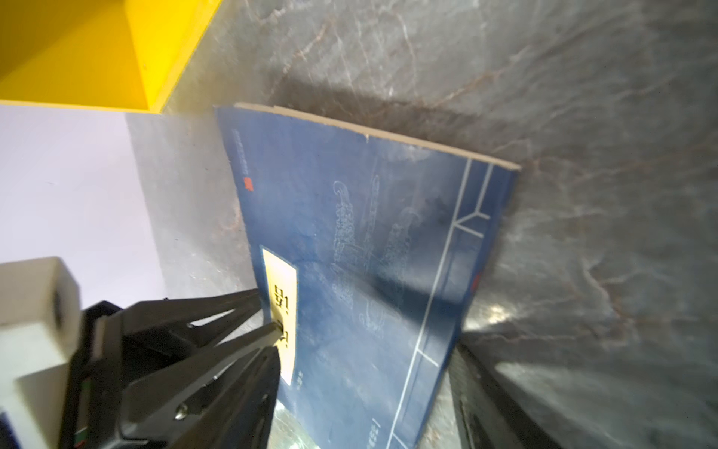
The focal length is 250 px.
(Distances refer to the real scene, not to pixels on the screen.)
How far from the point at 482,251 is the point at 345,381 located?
0.347ft

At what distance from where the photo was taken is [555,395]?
76 mm

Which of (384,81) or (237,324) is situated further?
(237,324)

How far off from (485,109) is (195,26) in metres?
0.22

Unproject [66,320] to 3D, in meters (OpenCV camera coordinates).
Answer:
(-0.118, 0.039, 0.100)

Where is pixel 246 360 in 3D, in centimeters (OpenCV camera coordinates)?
(-7.8, 9.0, 16.8)

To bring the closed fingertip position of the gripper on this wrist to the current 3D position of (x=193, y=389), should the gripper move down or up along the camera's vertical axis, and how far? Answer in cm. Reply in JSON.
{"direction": "down", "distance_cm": 3.8}

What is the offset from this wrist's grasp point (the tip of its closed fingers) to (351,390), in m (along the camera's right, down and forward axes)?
(-0.005, 0.037, 0.040)

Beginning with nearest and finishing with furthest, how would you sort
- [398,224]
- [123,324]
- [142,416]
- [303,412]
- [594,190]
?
[594,190], [398,224], [142,416], [123,324], [303,412]

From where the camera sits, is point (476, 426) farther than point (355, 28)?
No

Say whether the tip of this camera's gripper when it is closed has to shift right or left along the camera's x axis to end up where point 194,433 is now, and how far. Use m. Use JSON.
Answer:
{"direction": "left", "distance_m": 0.037}

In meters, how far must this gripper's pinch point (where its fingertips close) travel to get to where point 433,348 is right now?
0.03

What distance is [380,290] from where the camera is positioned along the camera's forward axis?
0.10m

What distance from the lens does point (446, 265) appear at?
85 millimetres

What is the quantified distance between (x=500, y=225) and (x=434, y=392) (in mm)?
69

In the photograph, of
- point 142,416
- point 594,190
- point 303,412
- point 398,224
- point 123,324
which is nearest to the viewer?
point 594,190

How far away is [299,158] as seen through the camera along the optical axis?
0.371 ft

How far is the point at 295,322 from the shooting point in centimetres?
15.7

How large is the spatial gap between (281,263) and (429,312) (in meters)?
0.09

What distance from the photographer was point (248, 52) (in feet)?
0.51

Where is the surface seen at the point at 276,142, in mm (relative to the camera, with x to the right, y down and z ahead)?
(-41, -33, 119)

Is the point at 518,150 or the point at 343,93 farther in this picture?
the point at 343,93

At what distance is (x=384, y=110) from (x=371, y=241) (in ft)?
0.16

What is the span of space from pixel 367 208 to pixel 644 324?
81mm

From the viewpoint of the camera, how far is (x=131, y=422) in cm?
12.0

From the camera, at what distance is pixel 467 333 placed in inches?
3.62

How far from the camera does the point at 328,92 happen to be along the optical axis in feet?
0.38
